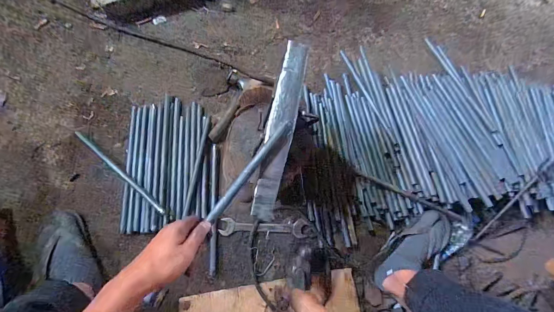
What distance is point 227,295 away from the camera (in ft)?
2.31

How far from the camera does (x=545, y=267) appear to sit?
83.7cm

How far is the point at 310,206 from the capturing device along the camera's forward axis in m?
0.78

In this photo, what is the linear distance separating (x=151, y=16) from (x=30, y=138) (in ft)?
1.55

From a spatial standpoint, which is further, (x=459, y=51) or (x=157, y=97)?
(x=459, y=51)

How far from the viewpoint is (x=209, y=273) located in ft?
2.31

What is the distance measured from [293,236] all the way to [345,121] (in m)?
0.36

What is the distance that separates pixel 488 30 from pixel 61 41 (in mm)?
1445

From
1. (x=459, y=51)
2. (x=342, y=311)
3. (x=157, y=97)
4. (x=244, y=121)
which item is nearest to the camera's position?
(x=244, y=121)

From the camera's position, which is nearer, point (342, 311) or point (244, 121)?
point (244, 121)

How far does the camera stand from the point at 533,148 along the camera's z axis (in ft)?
2.55

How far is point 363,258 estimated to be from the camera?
29.60 inches

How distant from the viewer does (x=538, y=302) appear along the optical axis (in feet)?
2.33

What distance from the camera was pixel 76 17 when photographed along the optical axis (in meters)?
0.82

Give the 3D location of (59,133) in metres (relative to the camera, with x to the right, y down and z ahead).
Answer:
(-0.573, -0.059, 0.744)

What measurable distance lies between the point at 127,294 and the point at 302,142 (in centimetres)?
57.9

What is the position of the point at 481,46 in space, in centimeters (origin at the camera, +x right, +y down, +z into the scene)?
(75.9, -40.8, 105.0)

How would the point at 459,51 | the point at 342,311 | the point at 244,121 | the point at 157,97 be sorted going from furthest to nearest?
1. the point at 459,51
2. the point at 157,97
3. the point at 342,311
4. the point at 244,121

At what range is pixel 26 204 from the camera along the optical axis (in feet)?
2.16

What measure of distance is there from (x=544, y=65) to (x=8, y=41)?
1.77 metres

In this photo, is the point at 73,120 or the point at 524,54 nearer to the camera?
the point at 73,120

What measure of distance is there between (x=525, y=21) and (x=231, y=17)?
1.15 meters

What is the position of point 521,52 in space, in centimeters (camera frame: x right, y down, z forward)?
(92.0, -38.8, 106.2)
